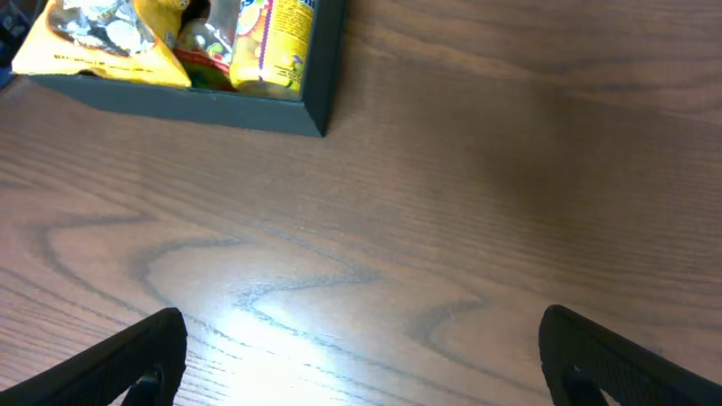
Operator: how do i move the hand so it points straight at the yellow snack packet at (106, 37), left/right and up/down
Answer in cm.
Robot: left 16.8 and up 7.0
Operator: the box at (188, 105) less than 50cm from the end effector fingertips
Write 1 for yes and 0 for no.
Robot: 1
